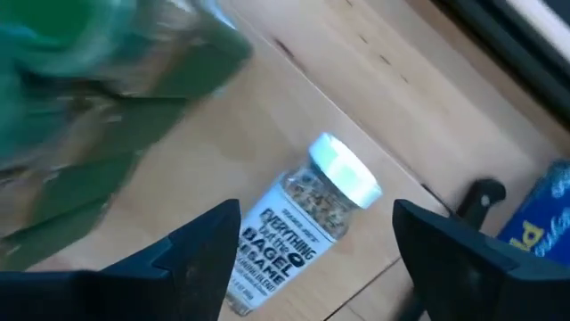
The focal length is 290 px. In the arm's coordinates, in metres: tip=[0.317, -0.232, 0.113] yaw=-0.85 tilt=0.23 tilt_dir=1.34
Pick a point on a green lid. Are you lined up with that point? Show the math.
Green lid: at (68, 32)
Spot straight below the gripper: (321, 185)
Offset right in the picture ≈ -0.061 m
Offset up in the picture ≈ 0.056 m
Picture right, in the arm's axes = (cos(yaw), sin(yaw)) = (cos(-0.85), sin(-0.85)) = (0.660, -0.751)
Picture up, in the arm's axes = (-sin(yaw), cos(yaw)) = (0.751, 0.660)
Move = offset right · picture right + offset up · picture up = -0.061 · (0.660, -0.751) + 0.056 · (0.751, 0.660) = (0.002, 0.083) m
Goal = tip + move = (0.317, -0.232) + (0.002, 0.083) = (0.319, -0.149) m
Distance to move = √(0.002² + 0.083²) = 0.083 m
Lined up (within 0.02 m)? 0.083 ≥ 0.02, so no
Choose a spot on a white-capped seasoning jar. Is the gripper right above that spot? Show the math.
White-capped seasoning jar: at (296, 223)
Spot straight below the gripper: (321, 185)
Offset right in the picture ≈ -0.012 m
Offset up in the picture ≈ -0.019 m
Picture right, in the arm's axes = (cos(yaw), sin(yaw)) = (cos(-0.85), sin(-0.85)) = (0.660, -0.751)
Picture up, in the arm's axes = (-sin(yaw), cos(yaw)) = (0.751, 0.660)
Move = offset right · picture right + offset up · picture up = -0.012 · (0.660, -0.751) + (-0.019) · (0.751, 0.660) = (-0.022, -0.004) m
Goal = tip + move = (0.317, -0.232) + (-0.022, -0.004) = (0.295, -0.236) m
Distance to move = √((-0.022)² + (-0.004)²) = 0.022 m
Lined up (within 0.02 m)? 0.022 ≥ 0.02, so no
